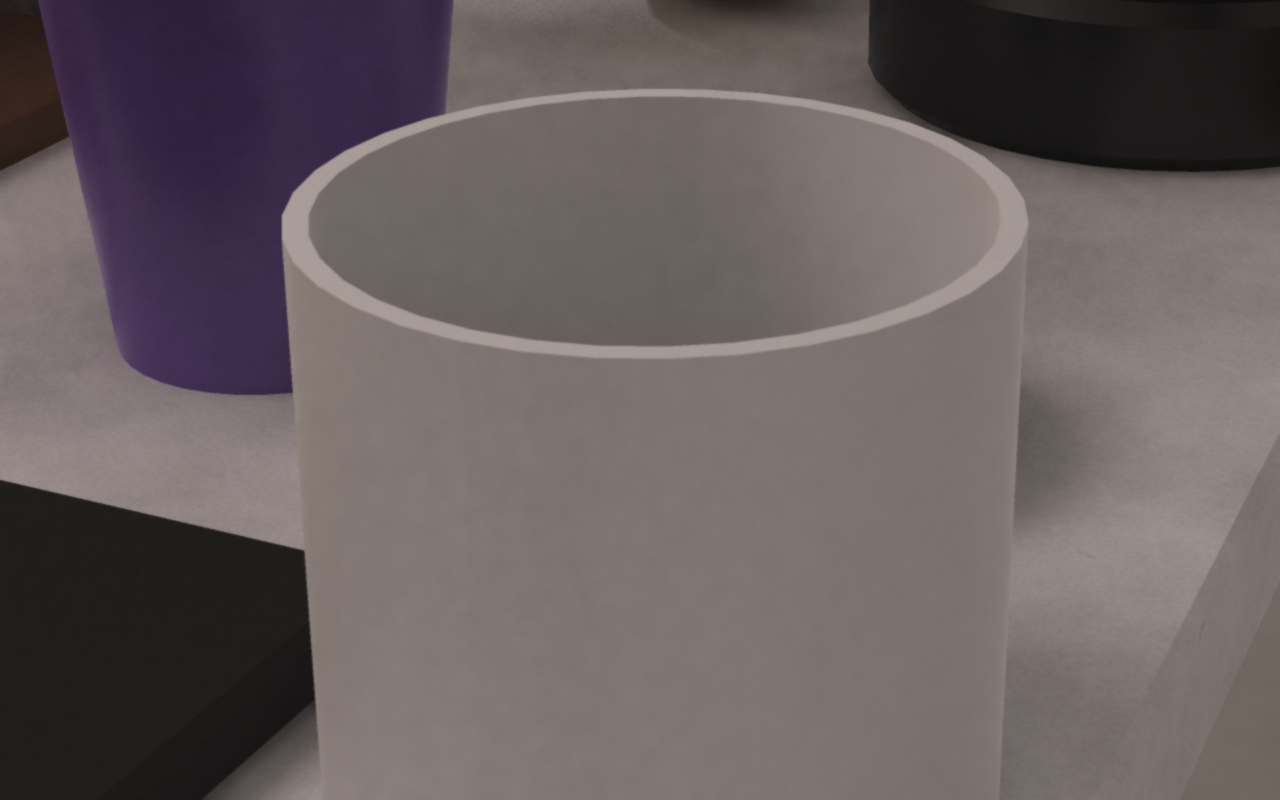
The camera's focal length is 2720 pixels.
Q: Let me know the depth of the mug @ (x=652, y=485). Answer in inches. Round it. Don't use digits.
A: Eleven inches.
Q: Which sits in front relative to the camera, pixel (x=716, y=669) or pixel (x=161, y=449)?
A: Pixel (x=716, y=669).
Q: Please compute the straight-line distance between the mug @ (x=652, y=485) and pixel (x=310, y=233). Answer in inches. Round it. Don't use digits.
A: Two inches.
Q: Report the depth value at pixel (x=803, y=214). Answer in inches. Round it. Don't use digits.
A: Fourteen inches.
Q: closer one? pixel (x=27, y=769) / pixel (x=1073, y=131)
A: Pixel (x=27, y=769).
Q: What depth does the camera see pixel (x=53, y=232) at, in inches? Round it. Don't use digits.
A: Twenty-one inches.
